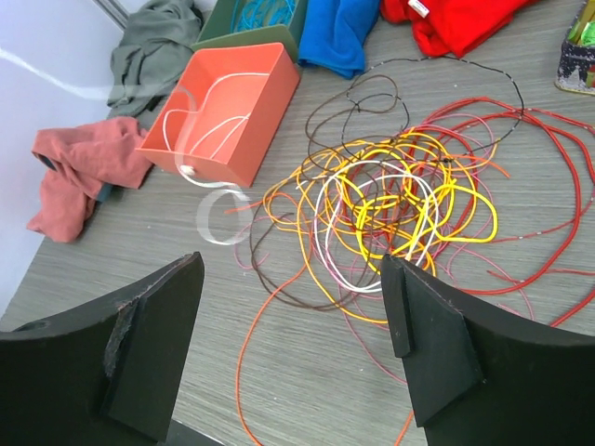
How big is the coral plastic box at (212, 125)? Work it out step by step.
True size ≈ 20.8 cm
Endpoints: (190, 174), (250, 45)
Size in pixels = √((250 − 190)² + (174 − 45)²) = 142 px
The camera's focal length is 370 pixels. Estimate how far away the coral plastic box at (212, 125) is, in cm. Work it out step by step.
Depth = focal length × true size / size in pixels = 370 × 20.8 / 142 = 54.2 cm
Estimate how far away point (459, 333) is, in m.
0.083
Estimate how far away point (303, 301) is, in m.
0.389
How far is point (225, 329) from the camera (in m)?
0.417
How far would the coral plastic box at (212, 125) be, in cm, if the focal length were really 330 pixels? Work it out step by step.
Depth = focal length × true size / size in pixels = 330 × 20.8 / 142 = 48.3 cm
